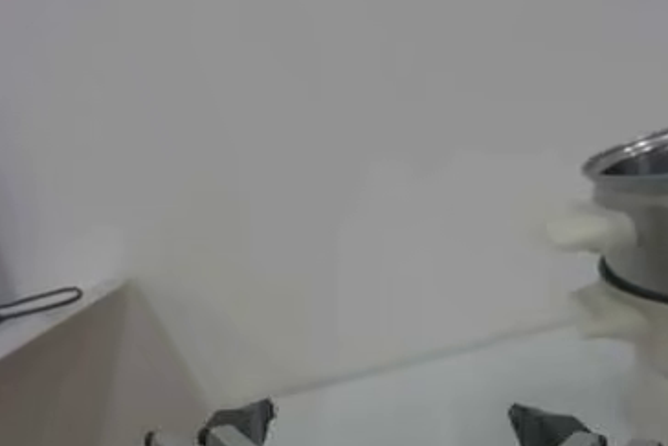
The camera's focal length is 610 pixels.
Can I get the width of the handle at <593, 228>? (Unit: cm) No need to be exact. 6 cm
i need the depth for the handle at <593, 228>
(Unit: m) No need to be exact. 0.38 m
